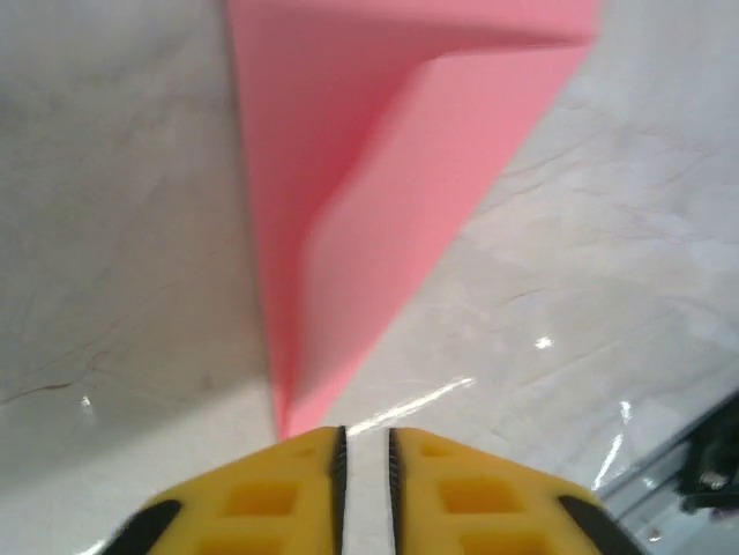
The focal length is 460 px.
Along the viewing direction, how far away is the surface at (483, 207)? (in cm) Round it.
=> 12 cm
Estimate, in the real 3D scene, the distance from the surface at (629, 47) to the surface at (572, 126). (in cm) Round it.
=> 3 cm
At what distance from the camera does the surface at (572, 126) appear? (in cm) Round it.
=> 13 cm
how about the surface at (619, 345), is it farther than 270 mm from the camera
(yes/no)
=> No
